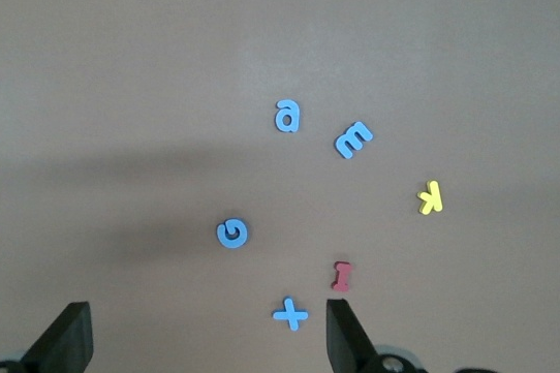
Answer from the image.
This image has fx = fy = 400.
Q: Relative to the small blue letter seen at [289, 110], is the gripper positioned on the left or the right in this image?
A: Left.
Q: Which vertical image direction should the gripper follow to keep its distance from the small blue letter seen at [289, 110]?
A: Down.
